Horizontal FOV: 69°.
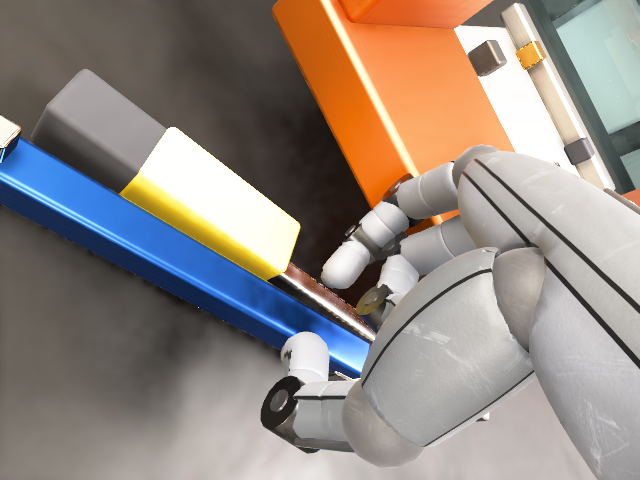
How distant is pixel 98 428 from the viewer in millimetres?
122

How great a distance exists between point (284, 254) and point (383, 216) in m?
0.035

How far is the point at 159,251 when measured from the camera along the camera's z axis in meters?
0.131

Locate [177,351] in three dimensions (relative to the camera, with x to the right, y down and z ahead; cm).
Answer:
(-4.4, 3.4, 14.3)

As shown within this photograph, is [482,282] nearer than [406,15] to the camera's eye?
Yes

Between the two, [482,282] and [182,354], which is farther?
[182,354]

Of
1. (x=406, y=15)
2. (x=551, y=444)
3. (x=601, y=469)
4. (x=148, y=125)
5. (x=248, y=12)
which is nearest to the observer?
(x=601, y=469)

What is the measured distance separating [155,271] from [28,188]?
0.038 meters

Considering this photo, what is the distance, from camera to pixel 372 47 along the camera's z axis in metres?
0.176

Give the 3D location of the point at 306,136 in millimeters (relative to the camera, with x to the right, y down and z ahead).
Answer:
(-6, -49, 221)

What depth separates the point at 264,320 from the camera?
0.145m

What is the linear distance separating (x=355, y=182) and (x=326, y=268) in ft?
0.299

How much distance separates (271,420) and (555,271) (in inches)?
2.93

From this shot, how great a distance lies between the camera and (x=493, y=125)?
9.31 inches

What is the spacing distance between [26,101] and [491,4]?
1.725 ft

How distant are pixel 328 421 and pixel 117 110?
4.03 inches

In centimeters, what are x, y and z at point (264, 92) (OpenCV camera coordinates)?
(-2.5, -6.7, 21.1)

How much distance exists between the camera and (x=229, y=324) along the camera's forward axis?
0.520 feet

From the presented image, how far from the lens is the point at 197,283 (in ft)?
0.444

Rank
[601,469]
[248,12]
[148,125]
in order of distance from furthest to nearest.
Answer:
[248,12] → [148,125] → [601,469]

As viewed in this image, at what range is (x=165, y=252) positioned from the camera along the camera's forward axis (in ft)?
0.433

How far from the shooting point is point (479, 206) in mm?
97

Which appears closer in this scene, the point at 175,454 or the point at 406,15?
the point at 175,454
